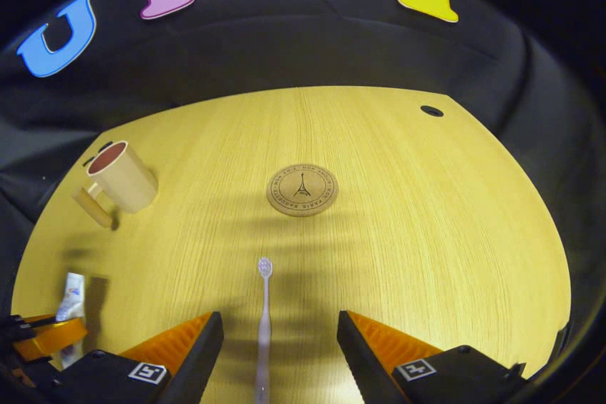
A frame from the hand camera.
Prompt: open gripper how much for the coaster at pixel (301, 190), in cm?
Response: 9.2

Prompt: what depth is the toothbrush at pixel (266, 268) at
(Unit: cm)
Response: 23.1

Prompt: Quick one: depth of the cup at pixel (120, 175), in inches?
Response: 10.2

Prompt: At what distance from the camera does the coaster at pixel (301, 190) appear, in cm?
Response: 29.0

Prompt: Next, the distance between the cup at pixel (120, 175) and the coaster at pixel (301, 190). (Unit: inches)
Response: 9.6

